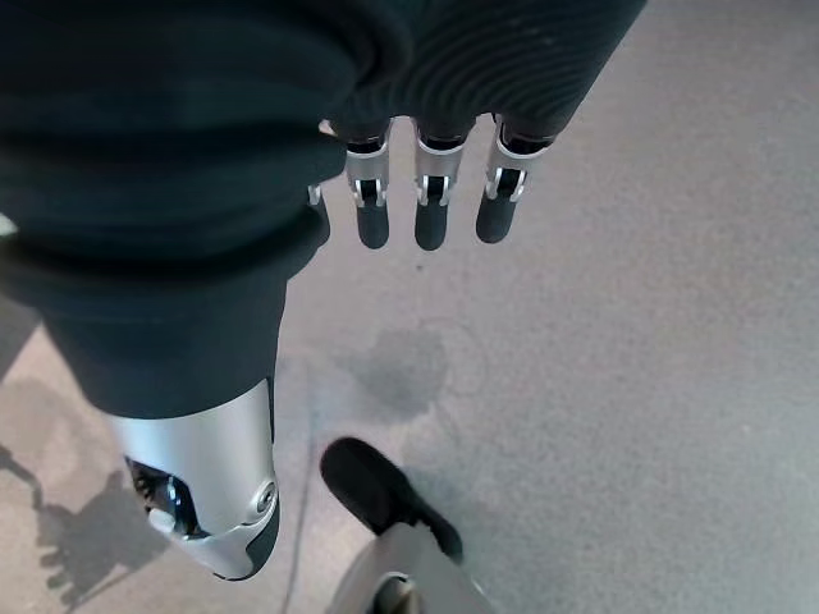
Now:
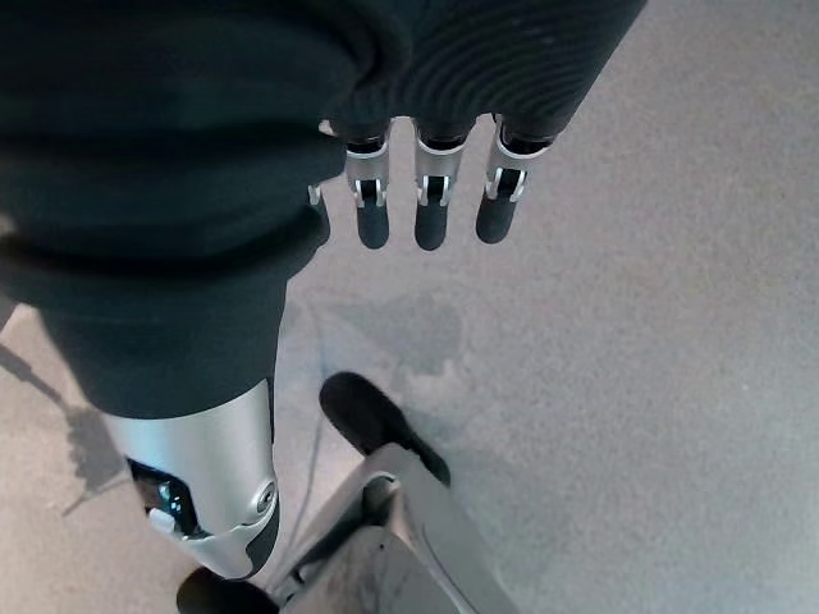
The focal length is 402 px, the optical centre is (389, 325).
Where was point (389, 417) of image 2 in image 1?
[394, 485]
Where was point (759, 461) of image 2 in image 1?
[769, 502]
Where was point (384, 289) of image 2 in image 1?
[381, 348]
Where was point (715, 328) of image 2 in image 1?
[710, 370]
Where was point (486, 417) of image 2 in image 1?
[495, 476]
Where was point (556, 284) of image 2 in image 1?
[551, 335]
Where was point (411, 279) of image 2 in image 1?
[407, 337]
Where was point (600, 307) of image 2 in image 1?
[597, 356]
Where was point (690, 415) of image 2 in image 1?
[697, 460]
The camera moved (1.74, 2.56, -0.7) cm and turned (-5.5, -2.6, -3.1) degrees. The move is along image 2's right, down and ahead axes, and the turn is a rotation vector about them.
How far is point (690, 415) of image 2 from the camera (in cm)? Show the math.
Same point in image 1: (697, 460)
Lens distortion: small
With the camera's turn undone = (697, 460) rotated by (5.5, 2.6, 3.1) degrees = (710, 439)
Shift in y = 439 - 415 = 24 px
Pixels from centre = 439 - 325 = 114 px
Depth = (focal length * move down - pixels from centre * move ahead) / shift = (402 * 2.56 - 114 * (-0.7)) / 24 = (1029.12 - (-79.8)) / 24 = 1108.92 / 24 = 46.2 cm
